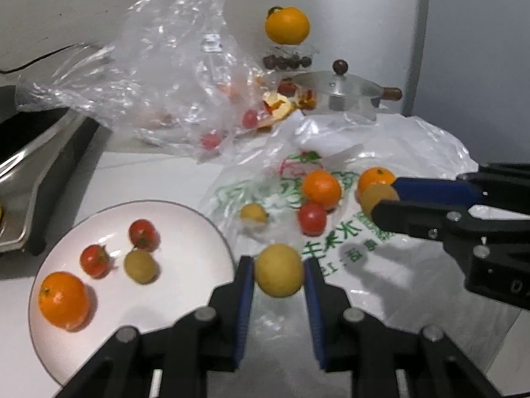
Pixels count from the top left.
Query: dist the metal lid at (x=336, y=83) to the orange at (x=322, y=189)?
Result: My estimate is 25.7 centimeters.
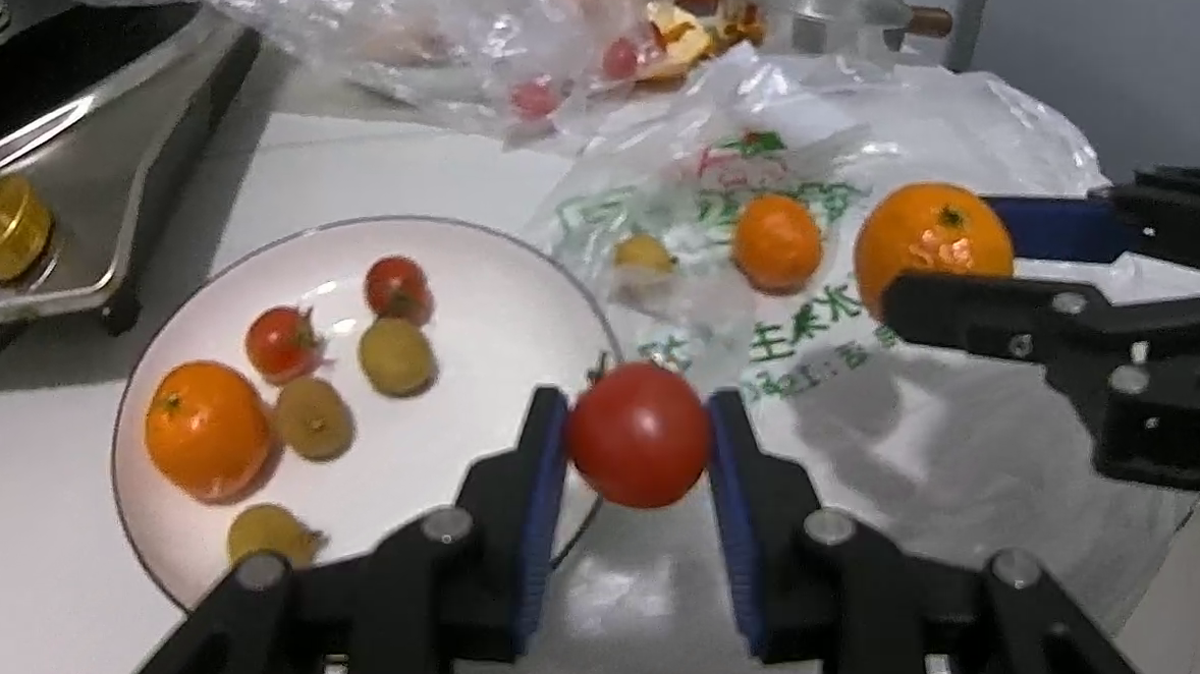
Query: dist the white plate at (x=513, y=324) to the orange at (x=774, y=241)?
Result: My estimate is 11.2 centimeters.
